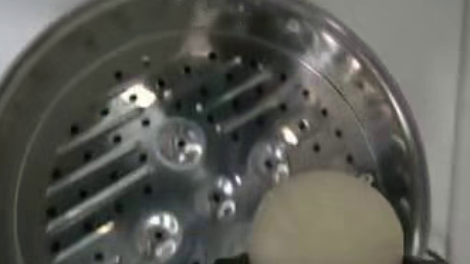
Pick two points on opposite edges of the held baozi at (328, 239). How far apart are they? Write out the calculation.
Real span ≈ 7.7 cm
Endpoints: (250, 239), (403, 239)
Apparent span = 403 - 250 = 153 px
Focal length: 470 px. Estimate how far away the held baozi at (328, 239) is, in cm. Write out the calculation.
Depth = focal length × real span / apparent span = 470 × 7.7 / 153 = 23.7 cm
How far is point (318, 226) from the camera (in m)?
0.234
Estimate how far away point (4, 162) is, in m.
0.304
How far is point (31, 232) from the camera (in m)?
0.328
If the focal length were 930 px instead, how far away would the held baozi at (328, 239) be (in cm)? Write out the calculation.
Depth = focal length × real span / apparent span = 930 × 7.7 / 153 = 46.8 cm
